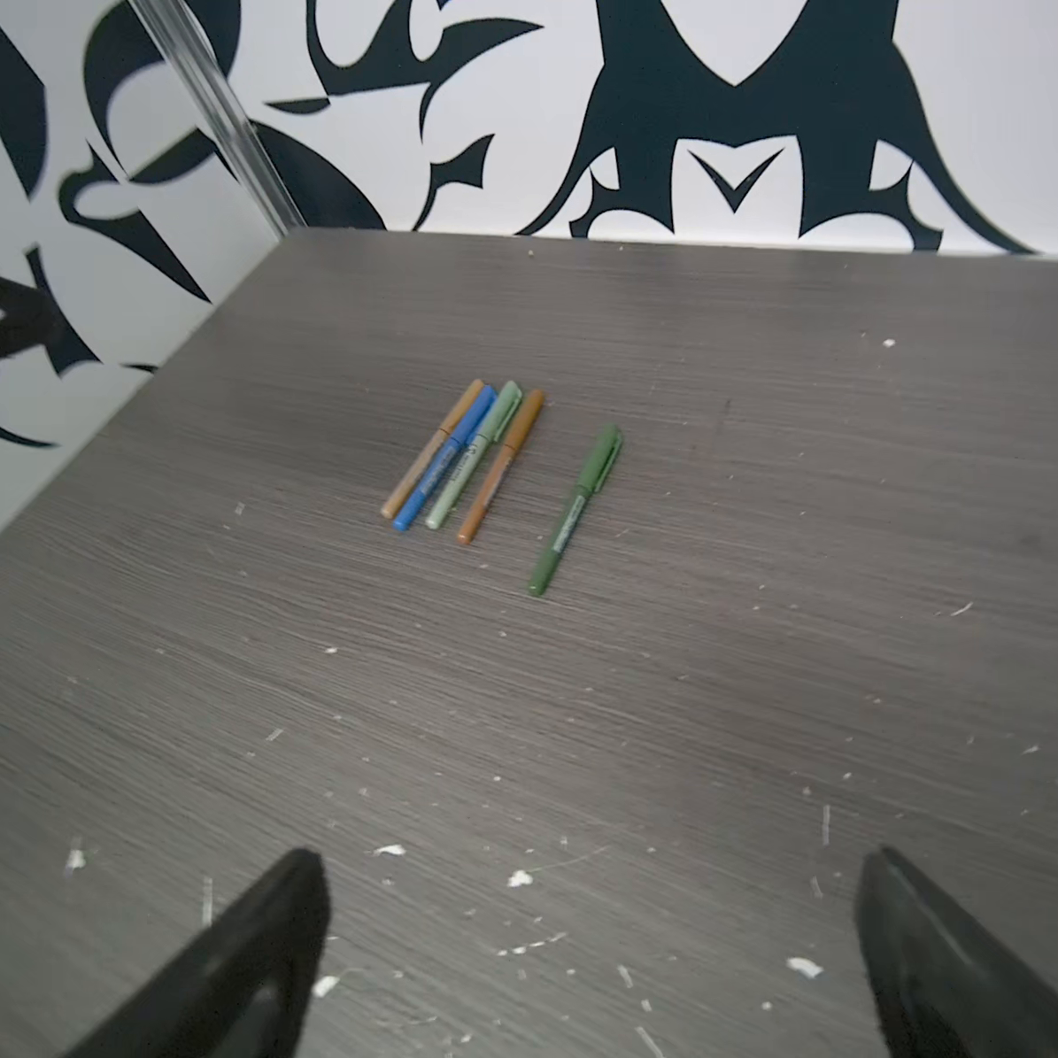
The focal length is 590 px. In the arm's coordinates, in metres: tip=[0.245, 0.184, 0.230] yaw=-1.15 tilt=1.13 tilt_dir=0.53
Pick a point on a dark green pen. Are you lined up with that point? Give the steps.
Dark green pen: pixel (574, 509)
Going straight down, the gripper lands at: (704, 967)
Error right in the picture ≈ -0.060 m
Error up in the picture ≈ 0.250 m
Picture right, in the arm's axes = (cos(yaw), sin(yaw)) = (cos(-1.15), sin(-1.15)) = (0.408, -0.913)
Picture up, in the arm's axes = (-sin(yaw), cos(yaw)) = (0.913, 0.408)
Move = error right · picture right + error up · picture up = -0.060 · (0.408, -0.913) + 0.250 · (0.913, 0.408) = (0.204, 0.157) m
Target = tip + move = (0.245, 0.184) + (0.204, 0.157) = (0.449, 0.341) m
Distance to move = √(0.204² + 0.157²) = 0.257 m
Lined up (within 0.02 m)? 0.257 ≥ 0.02, so no
